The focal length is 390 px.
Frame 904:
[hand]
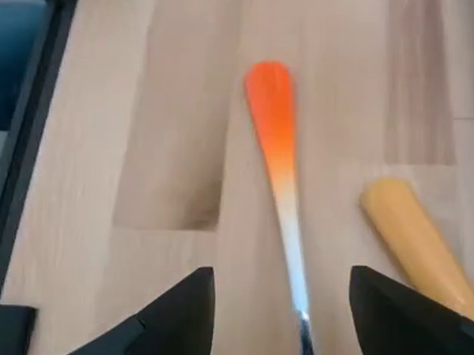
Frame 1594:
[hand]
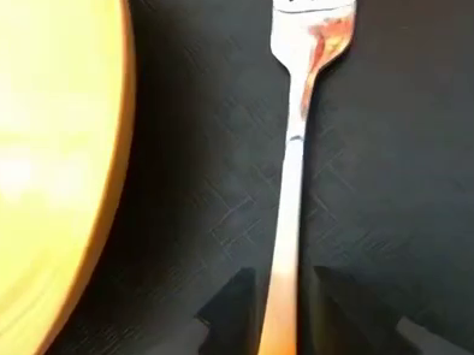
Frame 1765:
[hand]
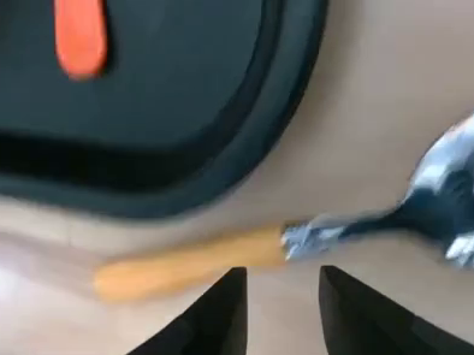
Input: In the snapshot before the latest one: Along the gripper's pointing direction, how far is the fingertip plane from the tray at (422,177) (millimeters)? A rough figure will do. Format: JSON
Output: {"result_mm": 10}
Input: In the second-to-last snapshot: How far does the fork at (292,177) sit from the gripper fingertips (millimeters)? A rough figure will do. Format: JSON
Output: {"result_mm": 30}
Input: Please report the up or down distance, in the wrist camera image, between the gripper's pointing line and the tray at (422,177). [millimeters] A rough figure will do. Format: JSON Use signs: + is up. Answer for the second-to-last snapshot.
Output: {"up_mm": 27}
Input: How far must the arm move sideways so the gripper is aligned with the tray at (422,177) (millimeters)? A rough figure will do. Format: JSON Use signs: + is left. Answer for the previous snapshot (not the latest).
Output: {"left_mm": -39}
